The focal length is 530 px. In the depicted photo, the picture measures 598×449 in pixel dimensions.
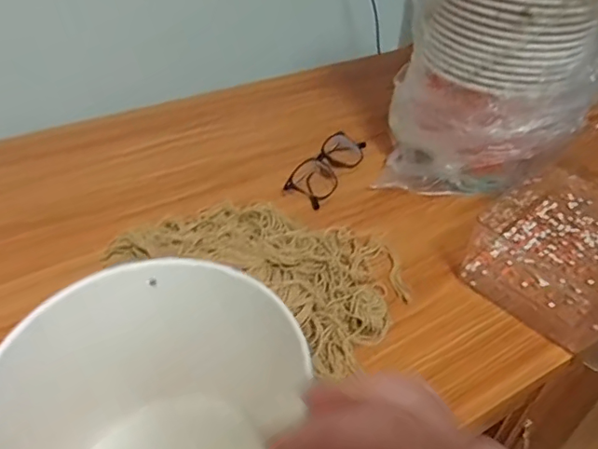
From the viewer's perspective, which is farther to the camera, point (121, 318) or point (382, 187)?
point (382, 187)

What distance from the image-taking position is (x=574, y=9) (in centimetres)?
44.6

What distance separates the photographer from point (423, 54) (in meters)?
0.55

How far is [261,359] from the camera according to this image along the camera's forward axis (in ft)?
1.04

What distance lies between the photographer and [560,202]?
586mm

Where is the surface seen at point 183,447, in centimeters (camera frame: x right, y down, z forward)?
(-6.8, 13.2, 31.0)

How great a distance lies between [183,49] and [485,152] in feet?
2.79

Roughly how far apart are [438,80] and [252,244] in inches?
10.46

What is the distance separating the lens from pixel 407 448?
0.20 meters

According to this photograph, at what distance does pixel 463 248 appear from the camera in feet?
1.79

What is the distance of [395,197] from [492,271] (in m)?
0.14

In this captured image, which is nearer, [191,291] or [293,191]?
[191,291]

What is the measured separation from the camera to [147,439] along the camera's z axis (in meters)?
0.31

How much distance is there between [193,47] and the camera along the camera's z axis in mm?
1200

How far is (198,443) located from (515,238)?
387mm

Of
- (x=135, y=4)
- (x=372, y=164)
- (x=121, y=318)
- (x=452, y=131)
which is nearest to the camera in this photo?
(x=121, y=318)

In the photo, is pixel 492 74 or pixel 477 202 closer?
pixel 492 74

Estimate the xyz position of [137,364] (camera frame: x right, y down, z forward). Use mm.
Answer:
(-98, 85, 318)

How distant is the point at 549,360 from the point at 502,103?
0.790ft

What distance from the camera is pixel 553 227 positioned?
559 mm

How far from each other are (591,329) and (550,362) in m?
0.05

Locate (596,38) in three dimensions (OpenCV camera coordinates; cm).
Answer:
(27.2, -17.0, 48.1)

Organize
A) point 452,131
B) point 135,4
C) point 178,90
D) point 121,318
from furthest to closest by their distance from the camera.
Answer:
point 178,90
point 135,4
point 452,131
point 121,318
